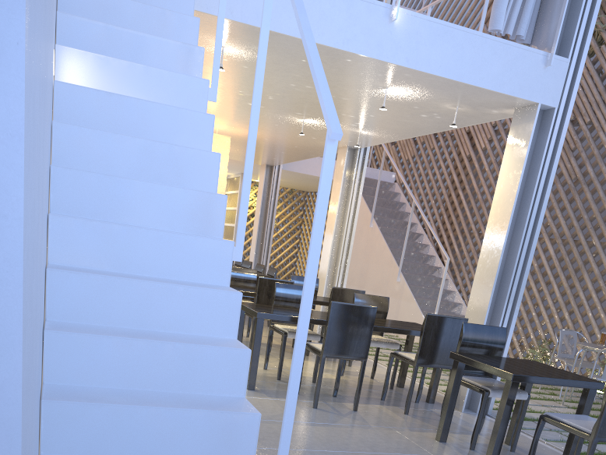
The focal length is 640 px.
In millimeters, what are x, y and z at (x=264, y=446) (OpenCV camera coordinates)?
(-114, 628, 1861)

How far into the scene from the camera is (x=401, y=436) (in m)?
2.22

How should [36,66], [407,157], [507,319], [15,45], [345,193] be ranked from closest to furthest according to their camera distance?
[15,45] → [36,66] → [507,319] → [345,193] → [407,157]

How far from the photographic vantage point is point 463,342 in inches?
93.9

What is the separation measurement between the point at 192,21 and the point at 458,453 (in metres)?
1.51

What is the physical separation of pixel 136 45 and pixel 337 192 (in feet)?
9.22

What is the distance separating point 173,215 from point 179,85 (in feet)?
1.49

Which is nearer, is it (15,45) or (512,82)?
(15,45)

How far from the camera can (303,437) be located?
202cm

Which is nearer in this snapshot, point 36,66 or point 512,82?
point 36,66

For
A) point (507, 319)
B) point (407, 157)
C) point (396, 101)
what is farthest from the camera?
point (407, 157)

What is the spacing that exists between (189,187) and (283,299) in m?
1.58

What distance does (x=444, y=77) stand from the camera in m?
2.70

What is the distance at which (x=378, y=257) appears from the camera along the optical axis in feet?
19.5

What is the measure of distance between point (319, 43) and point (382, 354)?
7.38 feet

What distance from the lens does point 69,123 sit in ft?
4.99

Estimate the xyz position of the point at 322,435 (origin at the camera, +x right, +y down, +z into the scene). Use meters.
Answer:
(0.07, 0.66, 2.07)

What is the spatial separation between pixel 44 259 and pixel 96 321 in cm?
14

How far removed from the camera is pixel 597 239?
15.2ft

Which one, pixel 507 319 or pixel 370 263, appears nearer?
pixel 507 319

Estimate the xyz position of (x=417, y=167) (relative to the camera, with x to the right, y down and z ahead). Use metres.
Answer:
(1.08, -0.50, 6.75)

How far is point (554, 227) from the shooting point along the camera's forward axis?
196 inches

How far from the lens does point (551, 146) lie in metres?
2.87
